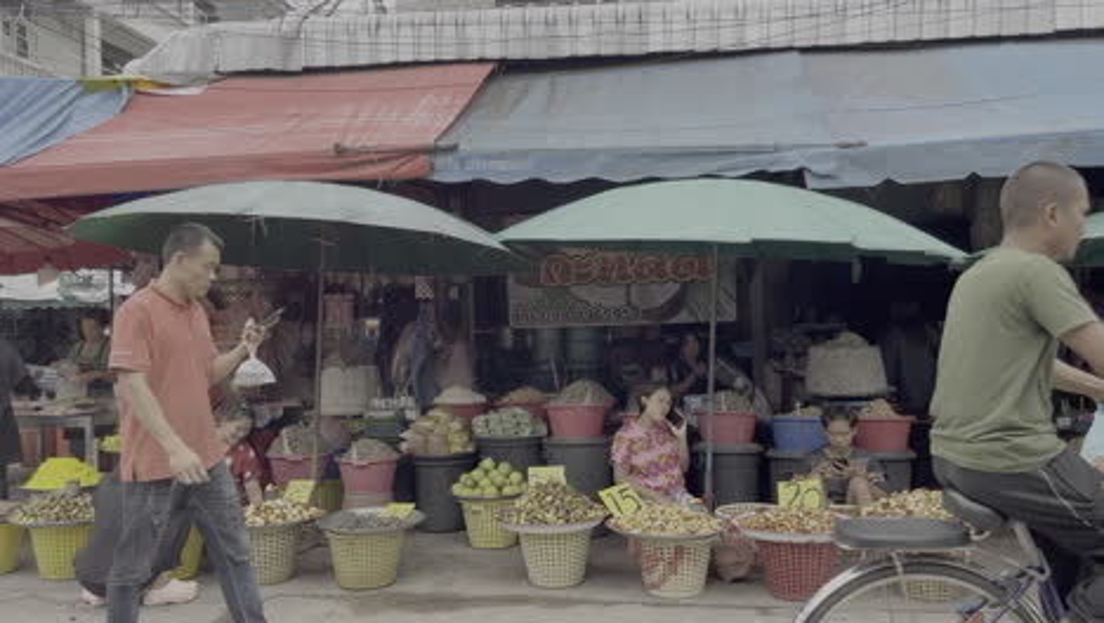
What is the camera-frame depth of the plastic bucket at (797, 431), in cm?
616.4
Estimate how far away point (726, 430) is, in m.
6.211
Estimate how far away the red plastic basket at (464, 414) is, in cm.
699.6
